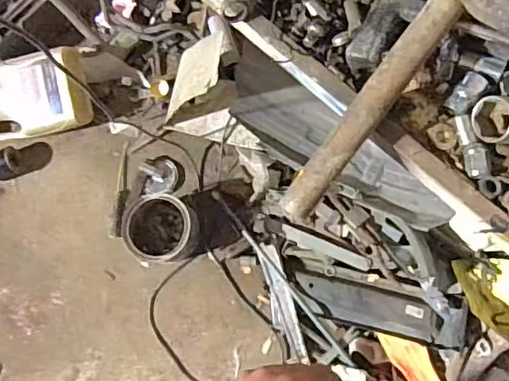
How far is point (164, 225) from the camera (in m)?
1.260
